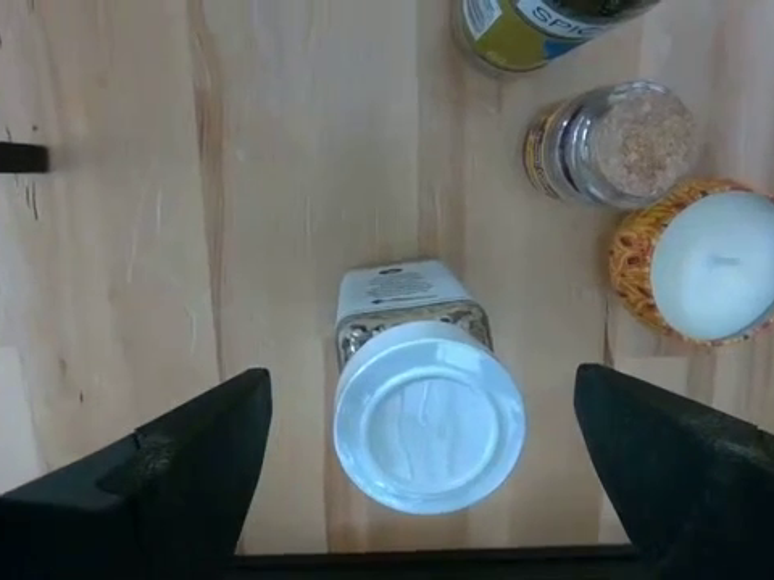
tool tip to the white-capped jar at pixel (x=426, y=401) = 7 mm
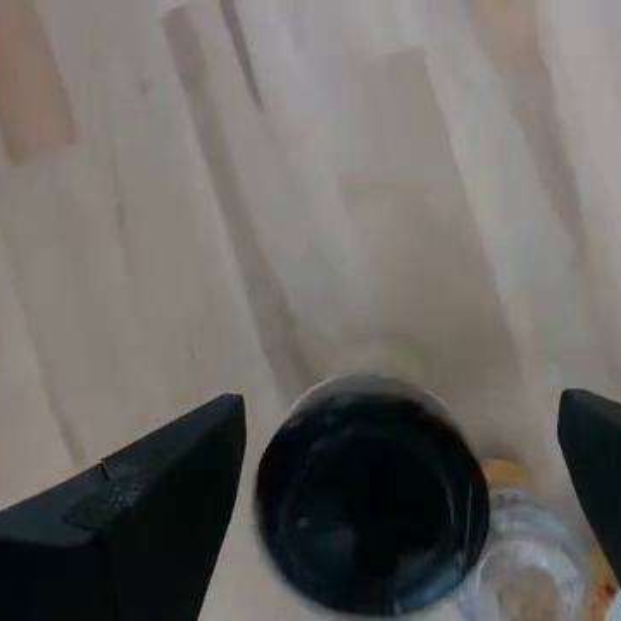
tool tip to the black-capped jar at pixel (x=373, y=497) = 18 mm
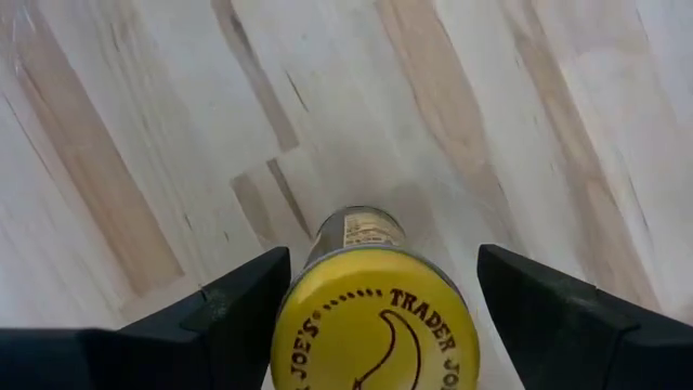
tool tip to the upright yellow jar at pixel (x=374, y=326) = 36 mm
